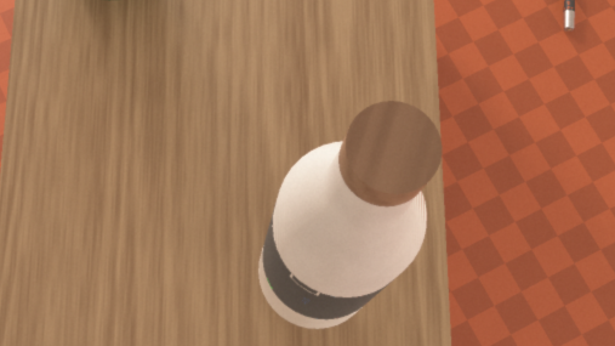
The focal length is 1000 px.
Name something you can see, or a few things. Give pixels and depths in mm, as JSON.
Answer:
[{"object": "battery", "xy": [569, 9], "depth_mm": 1003}, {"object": "bottle", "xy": [349, 216], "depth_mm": 348}]

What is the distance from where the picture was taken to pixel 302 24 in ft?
1.87

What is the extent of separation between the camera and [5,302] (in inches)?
20.24

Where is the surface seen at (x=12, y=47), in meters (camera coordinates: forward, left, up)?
(0.550, 0.165, 0.070)

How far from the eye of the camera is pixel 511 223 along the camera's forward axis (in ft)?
3.12

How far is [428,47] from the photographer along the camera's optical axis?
57.4 cm

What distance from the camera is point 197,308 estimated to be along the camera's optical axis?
20.60 inches

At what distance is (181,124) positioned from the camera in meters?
0.55

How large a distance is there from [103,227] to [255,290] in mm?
87

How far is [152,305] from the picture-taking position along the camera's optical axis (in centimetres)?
52.1

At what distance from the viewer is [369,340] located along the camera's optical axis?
52.8 centimetres

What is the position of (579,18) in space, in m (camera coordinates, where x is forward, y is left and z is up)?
(1.013, -0.269, 0.153)
